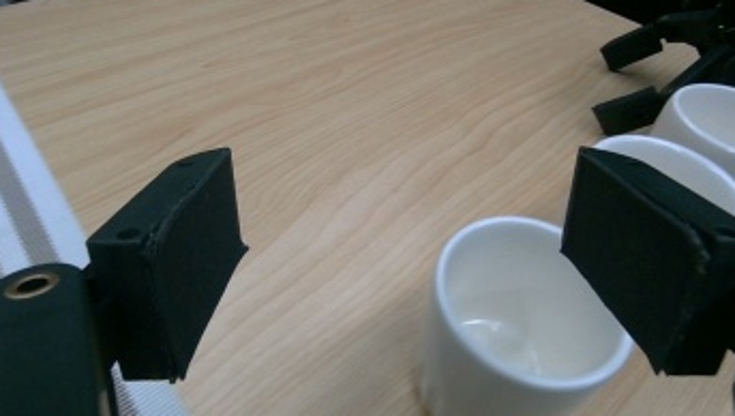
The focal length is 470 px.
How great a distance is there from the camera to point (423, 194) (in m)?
0.27

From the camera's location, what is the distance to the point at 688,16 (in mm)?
320

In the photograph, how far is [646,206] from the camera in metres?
0.08

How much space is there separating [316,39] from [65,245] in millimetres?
247

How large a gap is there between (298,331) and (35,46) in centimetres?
32.5

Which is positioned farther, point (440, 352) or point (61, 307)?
point (440, 352)

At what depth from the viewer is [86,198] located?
25.6 cm

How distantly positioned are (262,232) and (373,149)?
3.66 inches

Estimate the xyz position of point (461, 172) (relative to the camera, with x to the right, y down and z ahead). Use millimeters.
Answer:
(59, -22, 287)

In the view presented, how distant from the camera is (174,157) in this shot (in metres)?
0.28

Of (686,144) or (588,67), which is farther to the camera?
(588,67)

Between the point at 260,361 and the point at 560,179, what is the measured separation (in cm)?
20.7

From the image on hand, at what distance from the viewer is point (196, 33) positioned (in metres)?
0.38

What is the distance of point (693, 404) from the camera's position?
197 millimetres

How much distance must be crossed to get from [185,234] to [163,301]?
0.040ft

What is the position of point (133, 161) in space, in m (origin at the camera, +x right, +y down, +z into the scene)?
(-0.139, -0.028, 0.278)

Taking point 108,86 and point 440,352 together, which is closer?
point 440,352

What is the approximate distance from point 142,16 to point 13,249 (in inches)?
9.93

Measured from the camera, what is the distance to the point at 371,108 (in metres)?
0.33

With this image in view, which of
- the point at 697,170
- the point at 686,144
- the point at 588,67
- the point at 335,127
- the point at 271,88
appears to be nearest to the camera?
the point at 697,170

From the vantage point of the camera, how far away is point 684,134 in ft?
0.72

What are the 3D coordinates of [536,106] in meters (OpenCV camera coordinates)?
(0.126, -0.076, 0.341)

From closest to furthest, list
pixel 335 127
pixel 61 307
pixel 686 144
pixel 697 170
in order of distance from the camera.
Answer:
pixel 61 307 < pixel 697 170 < pixel 686 144 < pixel 335 127
